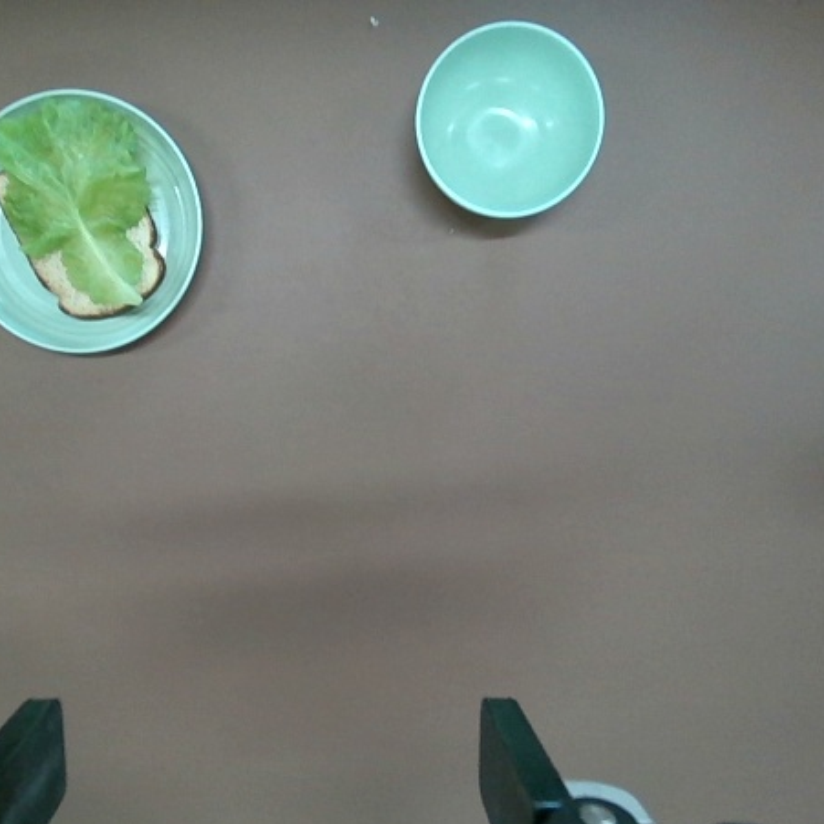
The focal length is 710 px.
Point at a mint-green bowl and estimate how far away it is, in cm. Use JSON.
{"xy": [508, 119], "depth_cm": 54.2}
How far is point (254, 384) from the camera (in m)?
0.586
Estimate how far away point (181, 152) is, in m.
0.563
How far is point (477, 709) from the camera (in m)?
0.618
